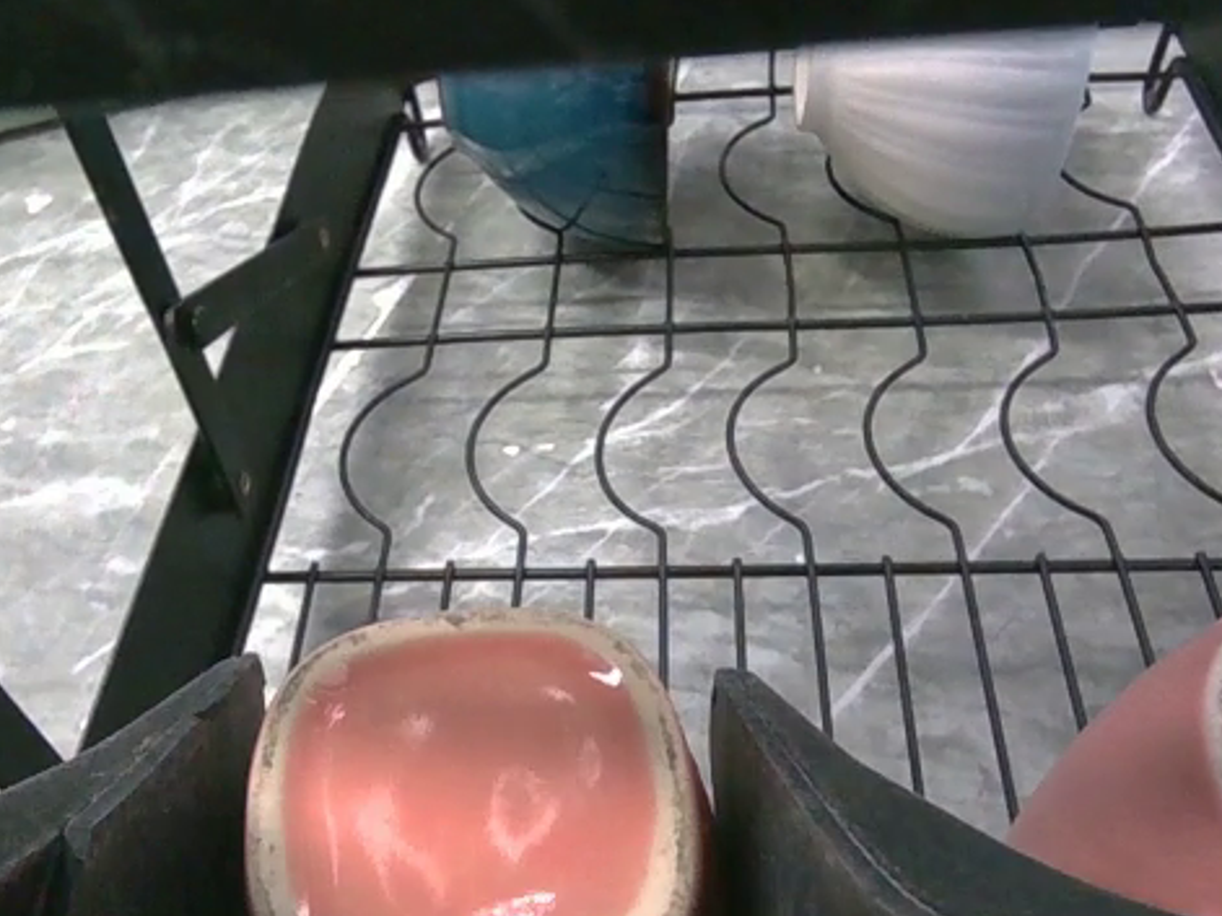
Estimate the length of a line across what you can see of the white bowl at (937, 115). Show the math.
Actual size ~ 7.5 cm
Edges: (822, 142), (1073, 130)
Size in pixels = sqrt((1073 - 822)**2 + (142 - 130)**2) = 251 px
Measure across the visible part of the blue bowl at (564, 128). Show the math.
Actual size ~ 6.0 cm
Edges: (470, 156), (665, 156)
Size in pixels = 665 - 470 = 195 px
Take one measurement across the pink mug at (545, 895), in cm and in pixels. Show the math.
Actual size ~ 4.4 cm
Edges: (247, 895), (714, 895)
Size in pixels = 714 - 247 = 467 px
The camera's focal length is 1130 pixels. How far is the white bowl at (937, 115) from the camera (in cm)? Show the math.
Distance from the camera = focal length * actual size / size in pixels = 1130 * 7.5 / 251 = 33.8 cm
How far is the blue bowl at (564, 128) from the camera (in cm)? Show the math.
Distance from the camera = focal length * actual size / size in pixels = 1130 * 6.0 / 195 = 34.8 cm
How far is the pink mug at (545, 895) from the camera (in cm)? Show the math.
Distance from the camera = focal length * actual size / size in pixels = 1130 * 4.4 / 467 = 10.6 cm
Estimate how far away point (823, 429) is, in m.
0.33
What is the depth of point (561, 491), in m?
0.33
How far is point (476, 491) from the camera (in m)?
0.33
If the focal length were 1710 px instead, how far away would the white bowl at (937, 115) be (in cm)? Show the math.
Distance from the camera = focal length * actual size / size in pixels = 1710 * 7.5 / 251 = 51.1 cm
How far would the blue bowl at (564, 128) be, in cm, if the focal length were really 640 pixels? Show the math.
Distance from the camera = focal length * actual size / size in pixels = 640 * 6.0 / 195 = 19.7 cm
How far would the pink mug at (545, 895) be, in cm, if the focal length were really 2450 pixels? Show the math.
Distance from the camera = focal length * actual size / size in pixels = 2450 * 4.4 / 467 = 23.1 cm
